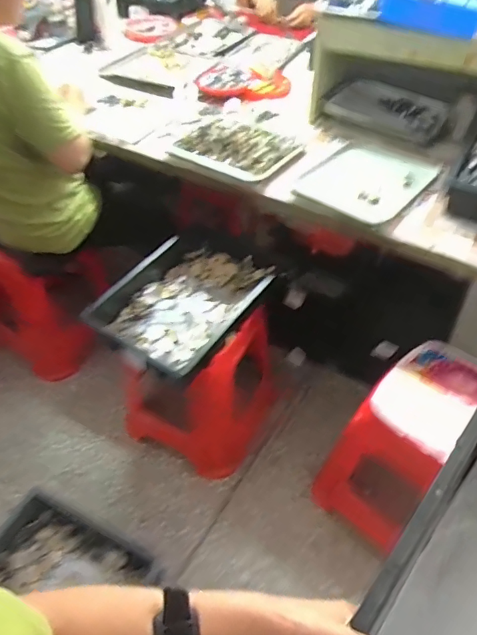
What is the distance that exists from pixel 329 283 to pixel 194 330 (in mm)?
517

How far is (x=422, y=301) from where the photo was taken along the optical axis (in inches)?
61.51

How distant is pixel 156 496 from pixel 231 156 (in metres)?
0.959

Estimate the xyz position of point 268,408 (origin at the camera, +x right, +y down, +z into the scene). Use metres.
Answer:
(0.092, 0.281, 1.495)

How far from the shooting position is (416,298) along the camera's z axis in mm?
1560

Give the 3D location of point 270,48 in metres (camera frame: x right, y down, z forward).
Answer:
(0.109, -0.926, 1.664)

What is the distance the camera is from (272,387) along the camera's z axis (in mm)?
1466

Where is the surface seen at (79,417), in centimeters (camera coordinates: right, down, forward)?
(-50.2, 31.7, 152.6)

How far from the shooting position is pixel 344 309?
1556 millimetres

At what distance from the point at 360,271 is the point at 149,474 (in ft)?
2.911

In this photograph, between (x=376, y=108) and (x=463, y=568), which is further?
(x=376, y=108)

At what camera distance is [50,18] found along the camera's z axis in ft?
5.661

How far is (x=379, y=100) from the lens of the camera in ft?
4.465

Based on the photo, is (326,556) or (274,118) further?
(274,118)

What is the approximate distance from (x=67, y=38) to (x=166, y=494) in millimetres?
1692

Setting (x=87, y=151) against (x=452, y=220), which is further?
(x=87, y=151)

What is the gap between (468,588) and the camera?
515mm

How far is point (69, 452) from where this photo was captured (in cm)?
145.0

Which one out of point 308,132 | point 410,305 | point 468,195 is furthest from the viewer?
point 410,305

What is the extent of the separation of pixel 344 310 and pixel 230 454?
0.584 m

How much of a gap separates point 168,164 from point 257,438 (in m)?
0.867

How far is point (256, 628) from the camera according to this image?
399 mm

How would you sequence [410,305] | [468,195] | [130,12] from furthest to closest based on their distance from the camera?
[130,12], [410,305], [468,195]
